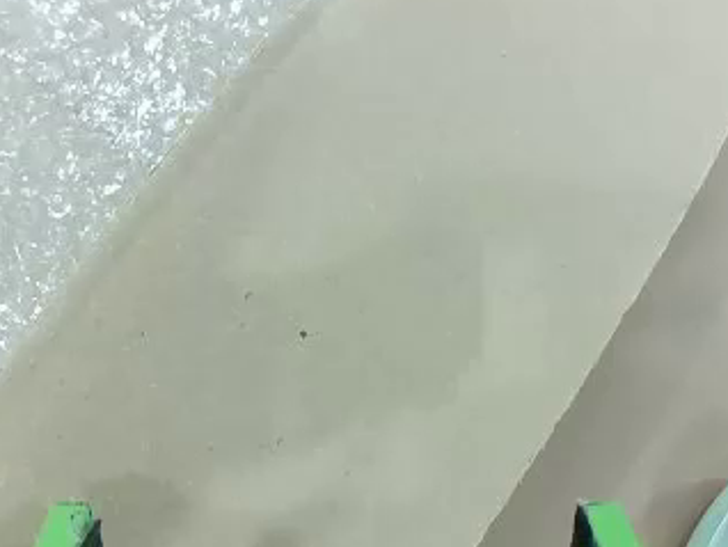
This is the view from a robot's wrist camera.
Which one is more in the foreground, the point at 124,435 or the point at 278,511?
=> The point at 124,435 is closer.
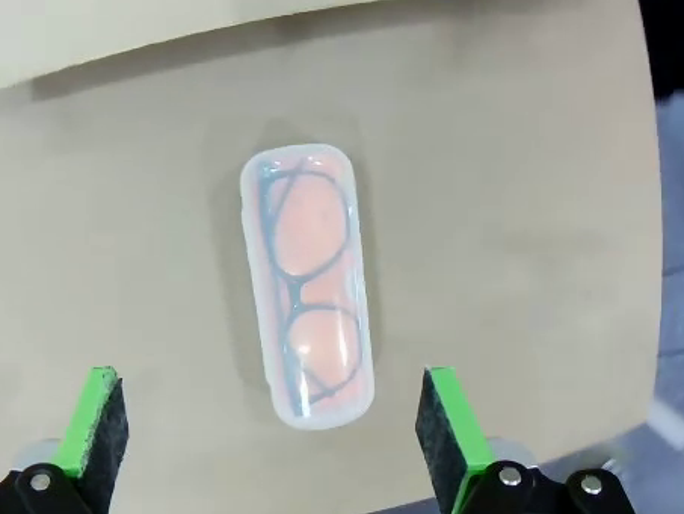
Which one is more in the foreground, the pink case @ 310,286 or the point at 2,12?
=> The point at 2,12 is closer.
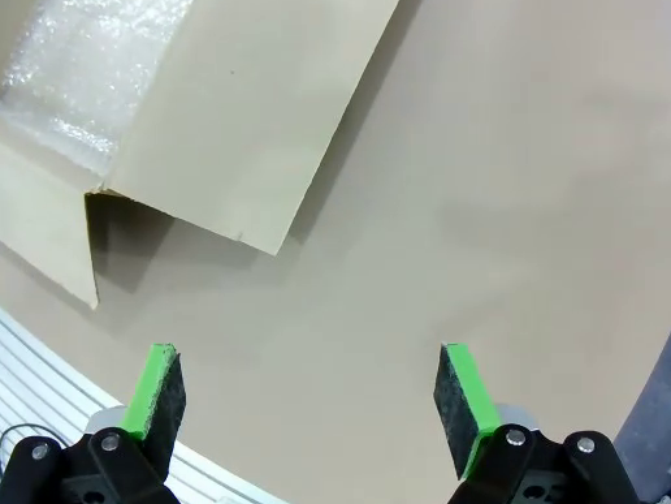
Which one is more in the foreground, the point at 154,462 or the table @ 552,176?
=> The point at 154,462 is closer.
